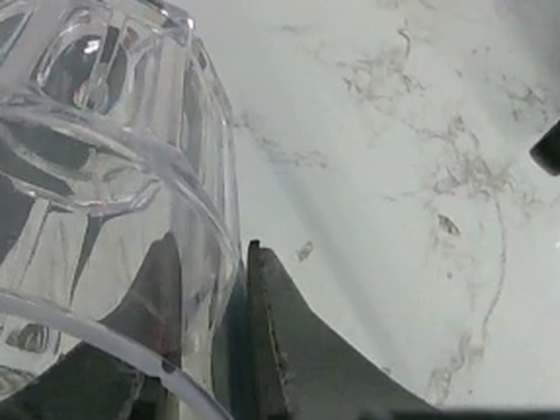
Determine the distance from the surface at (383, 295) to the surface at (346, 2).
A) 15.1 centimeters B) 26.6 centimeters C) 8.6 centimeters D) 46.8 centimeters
A
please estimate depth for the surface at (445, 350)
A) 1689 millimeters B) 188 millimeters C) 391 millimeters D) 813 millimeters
C
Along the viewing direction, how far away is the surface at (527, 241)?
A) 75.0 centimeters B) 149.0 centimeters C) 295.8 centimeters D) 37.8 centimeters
D
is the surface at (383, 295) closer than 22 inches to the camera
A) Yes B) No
A
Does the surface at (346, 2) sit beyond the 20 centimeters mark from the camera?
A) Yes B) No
A
